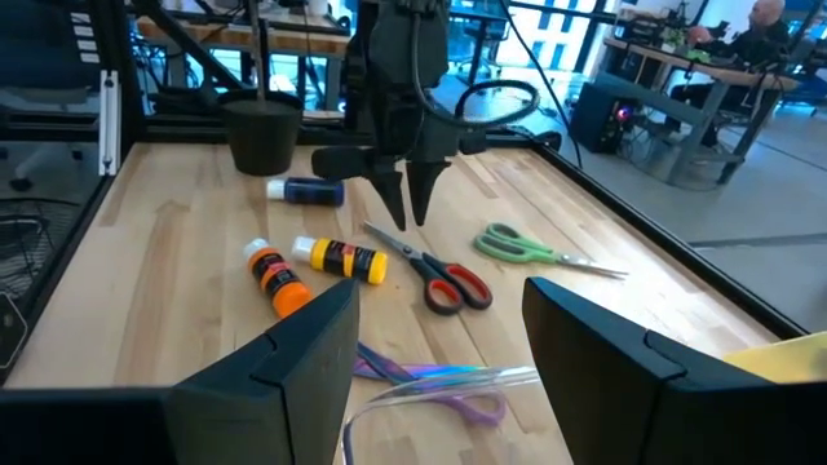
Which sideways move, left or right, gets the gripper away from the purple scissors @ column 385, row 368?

right

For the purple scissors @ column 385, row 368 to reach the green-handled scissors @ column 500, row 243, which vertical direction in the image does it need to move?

up

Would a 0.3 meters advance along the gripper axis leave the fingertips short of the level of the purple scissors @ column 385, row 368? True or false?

False

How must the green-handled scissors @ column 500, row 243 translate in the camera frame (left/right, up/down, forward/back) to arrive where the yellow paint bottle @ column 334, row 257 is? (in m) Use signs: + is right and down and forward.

[-0.193, 0.011, -0.103]

